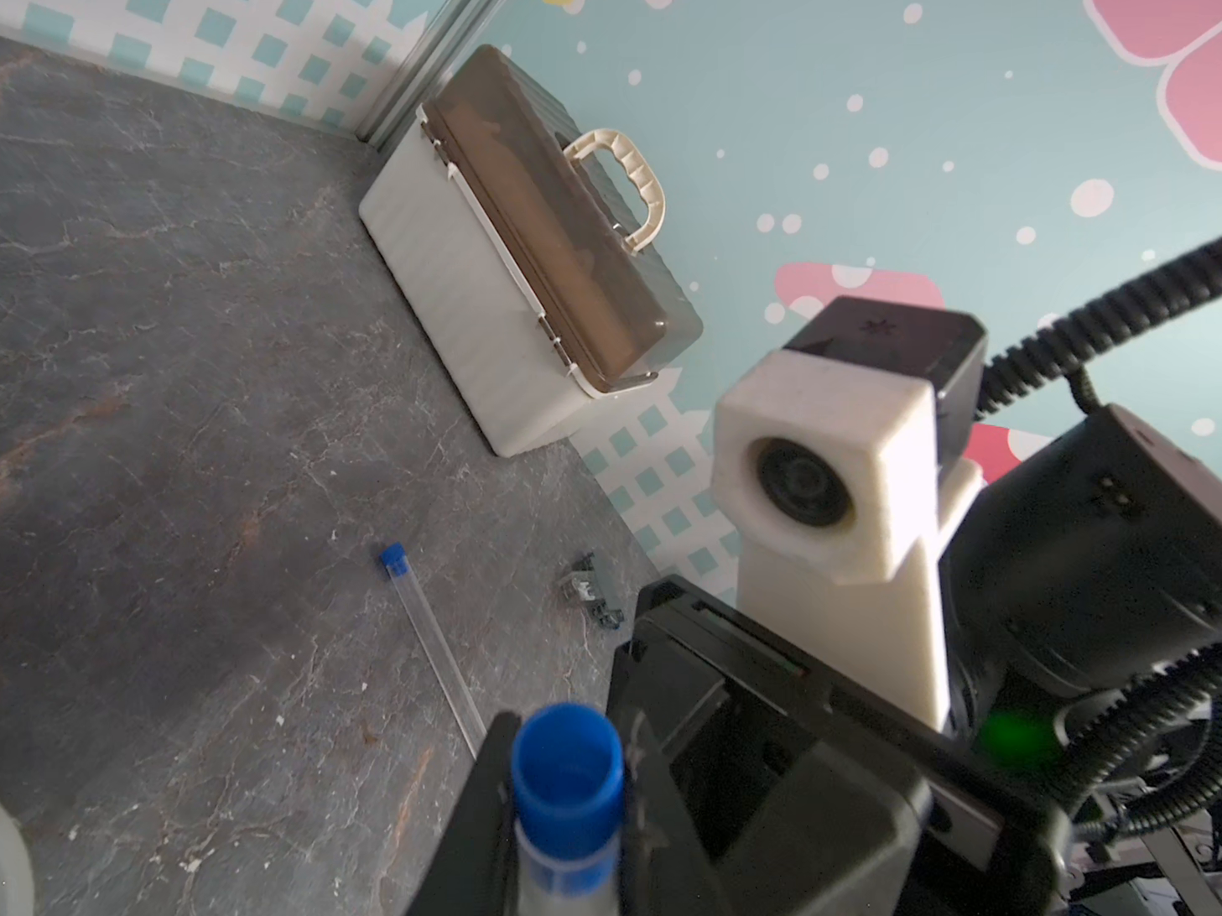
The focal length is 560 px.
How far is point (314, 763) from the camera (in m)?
0.296
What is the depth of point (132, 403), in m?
0.322
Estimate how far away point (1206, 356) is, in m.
0.498
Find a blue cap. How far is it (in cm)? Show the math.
Pixel: (568, 745)
Opposite edges: (513, 783), (622, 781)
Apparent size = sqrt((622 - 513)^2 + (783 - 781)^2) = 109 px
Physical size: about 1.5 cm
Depth = focal length * physical size / apparent size = 560 * 1.5 / 109 = 7.7 cm
